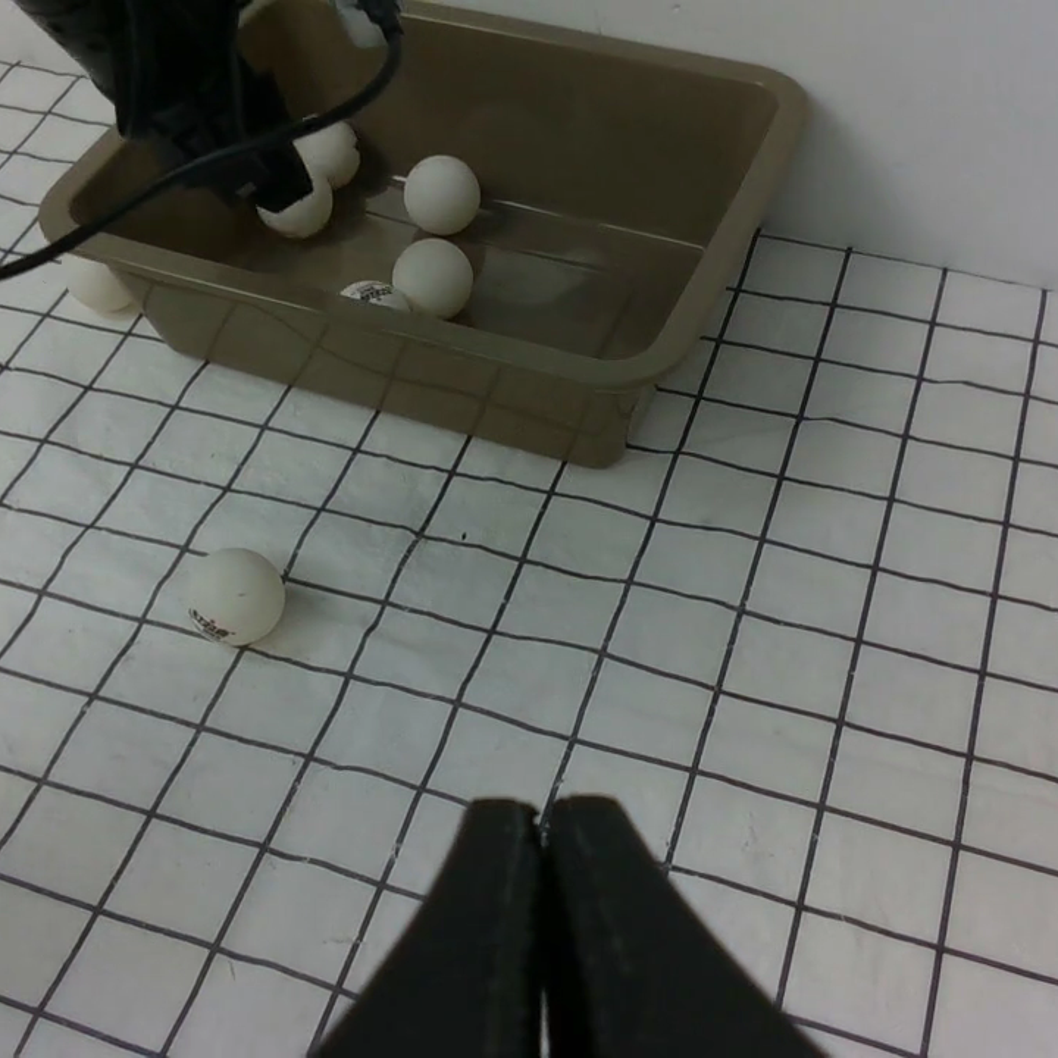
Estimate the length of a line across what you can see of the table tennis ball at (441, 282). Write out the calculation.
Real span ≈ 4.0 cm
Endpoints: (407, 248), (465, 306)
Span in the image = √((465 - 407)² + (306 - 248)²) = 82 px
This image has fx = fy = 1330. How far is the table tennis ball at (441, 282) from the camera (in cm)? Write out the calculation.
Distance = focal length · real span / span in the image = 1330 · 4.0 / 82 = 64.9 cm
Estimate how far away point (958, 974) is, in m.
0.449
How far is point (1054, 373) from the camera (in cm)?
62.6
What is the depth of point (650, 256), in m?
0.697
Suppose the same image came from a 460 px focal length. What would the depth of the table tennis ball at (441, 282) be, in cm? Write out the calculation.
Distance = focal length · real span / span in the image = 460 · 4.0 / 82 = 22.4 cm
